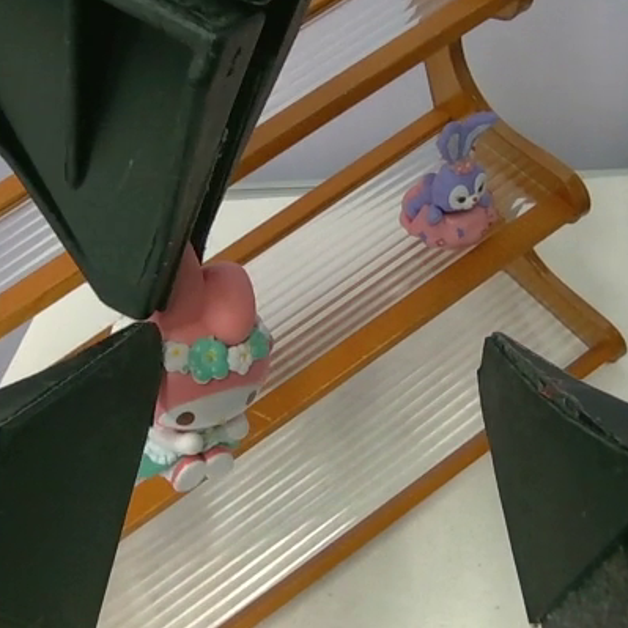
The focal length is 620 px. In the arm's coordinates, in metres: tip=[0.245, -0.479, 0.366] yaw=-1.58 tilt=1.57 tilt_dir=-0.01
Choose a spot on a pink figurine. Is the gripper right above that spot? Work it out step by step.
Pink figurine: at (217, 343)
Spot straight below the gripper: (481, 617)
Offset right in the image ≈ -0.027 m
Offset up in the image ≈ 0.005 m
Image right, in the arm's axes = (cos(yaw), sin(yaw)) = (cos(-1.58), sin(-1.58)) = (-0.009, -1.000)
Image up, in the arm's axes = (-sin(yaw), cos(yaw)) = (1.000, -0.009)
Move = offset right × image right + offset up × image up = -0.027 × (-0.009, -1.000) + 0.005 × (1.000, -0.009) = (0.005, 0.027) m
Target = tip + move = (0.245, -0.479) + (0.005, 0.027) = (0.250, -0.452) m
Distance to move = √(0.005² + 0.027²) = 0.027 m
Lined up (within 0.02 m)? 0.027 ≥ 0.02, so no
